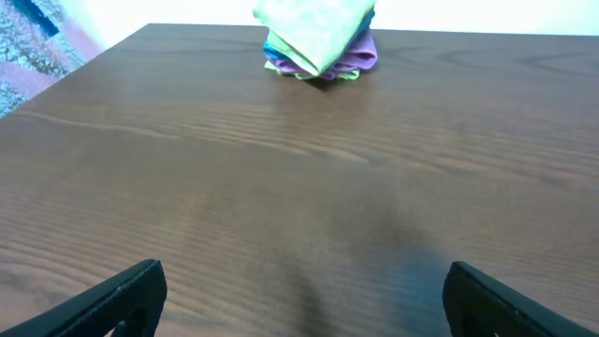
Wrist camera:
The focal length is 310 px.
Q: Depth check: is the surface at (87, 20) in front of the surface at (248, 175) from the camera's point of view?
A: no
Q: Does the camera see the surface at (419, 175) from a shorter distance than the surface at (385, 39)?
A: yes
Q: Between the surface at (6, 257) and the surface at (351, 42), what's closest to the camera?
A: surface at (6, 257)
Q: the depth at the surface at (246, 199) in cm? Just the number.
A: 29.5
Q: what's the real distance the surface at (419, 175) to the surface at (351, 42)
Answer in cm. Just the number.
A: 19.2
